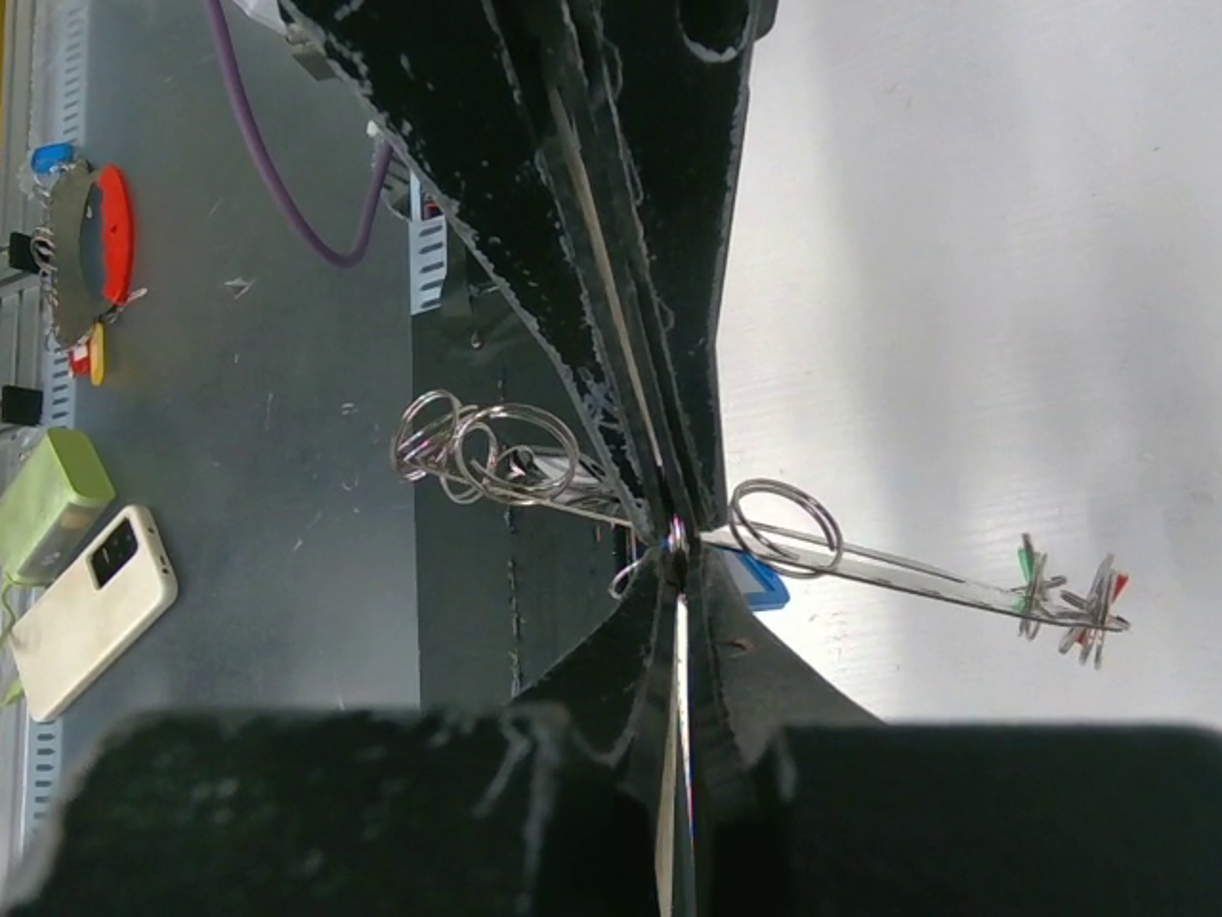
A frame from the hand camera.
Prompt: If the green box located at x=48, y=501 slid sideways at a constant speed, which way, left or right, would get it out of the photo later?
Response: right

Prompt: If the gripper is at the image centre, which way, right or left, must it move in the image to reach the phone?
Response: left

